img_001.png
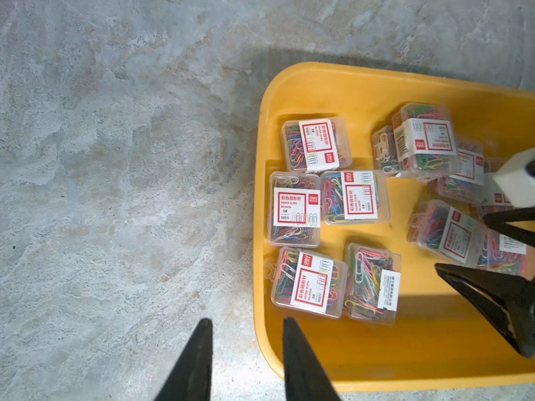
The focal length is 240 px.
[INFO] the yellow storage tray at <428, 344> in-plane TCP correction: right 7.1 in and down 5.7 in
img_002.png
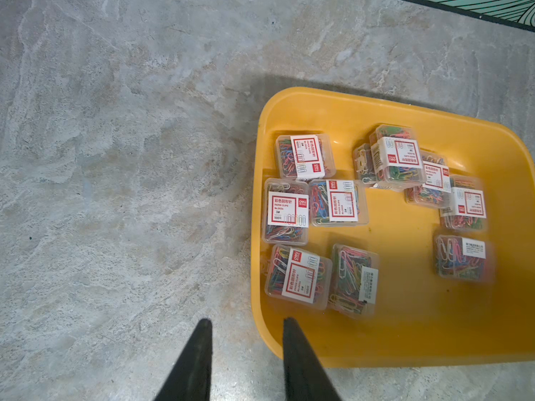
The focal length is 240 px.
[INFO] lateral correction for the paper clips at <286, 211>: right
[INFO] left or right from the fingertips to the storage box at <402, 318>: right
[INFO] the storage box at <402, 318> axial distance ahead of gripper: 5.5 in
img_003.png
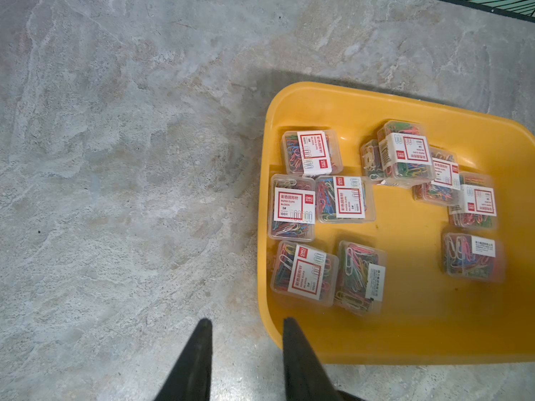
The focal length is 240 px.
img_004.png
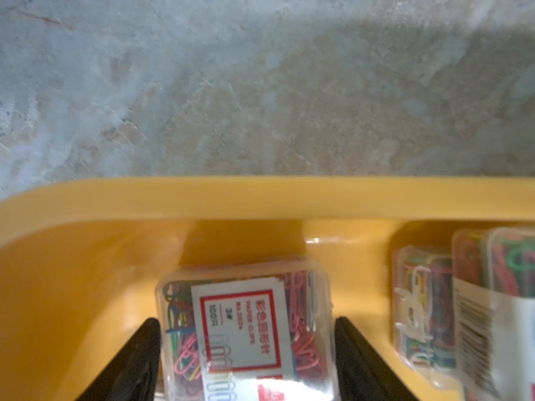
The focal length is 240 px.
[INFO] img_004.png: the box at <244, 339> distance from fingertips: 0.2 in
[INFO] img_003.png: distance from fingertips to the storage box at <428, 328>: 12.0 in
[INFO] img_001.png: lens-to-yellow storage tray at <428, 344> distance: 9.3 in
